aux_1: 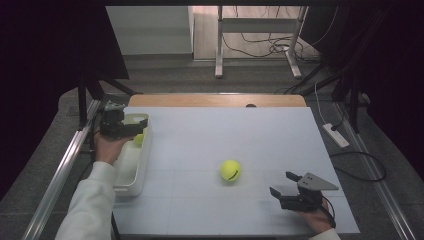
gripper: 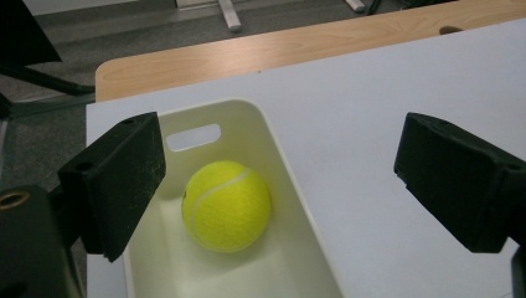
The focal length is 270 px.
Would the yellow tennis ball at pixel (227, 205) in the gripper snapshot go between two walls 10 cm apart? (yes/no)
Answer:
yes
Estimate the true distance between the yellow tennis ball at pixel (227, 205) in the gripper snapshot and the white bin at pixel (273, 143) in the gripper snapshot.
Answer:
5.5 cm
